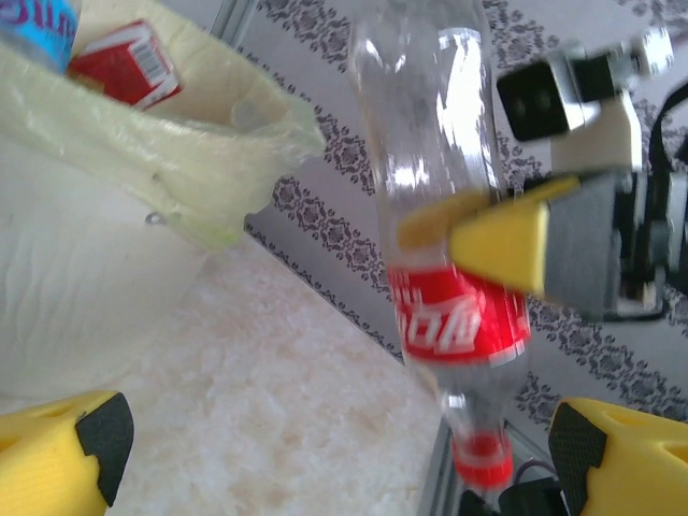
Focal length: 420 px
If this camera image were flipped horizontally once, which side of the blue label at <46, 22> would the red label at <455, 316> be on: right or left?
left

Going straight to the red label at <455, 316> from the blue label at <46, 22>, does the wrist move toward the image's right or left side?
right

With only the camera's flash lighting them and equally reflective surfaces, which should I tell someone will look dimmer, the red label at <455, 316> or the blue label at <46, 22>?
the blue label

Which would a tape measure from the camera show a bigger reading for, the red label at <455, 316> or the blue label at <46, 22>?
the blue label

